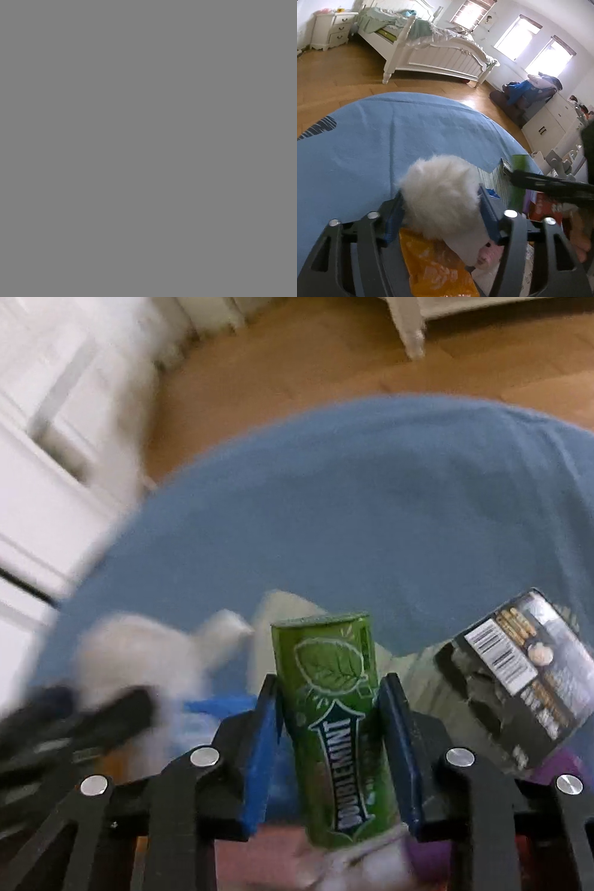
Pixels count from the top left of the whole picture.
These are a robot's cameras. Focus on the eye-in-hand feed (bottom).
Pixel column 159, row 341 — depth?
Approximately 187.2 cm
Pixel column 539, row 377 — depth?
Approximately 88.2 cm
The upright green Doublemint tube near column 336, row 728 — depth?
Approximately 10.3 cm
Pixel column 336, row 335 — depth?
Approximately 137.8 cm
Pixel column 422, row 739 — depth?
Approximately 8.3 cm
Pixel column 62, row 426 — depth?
Approximately 82.4 cm
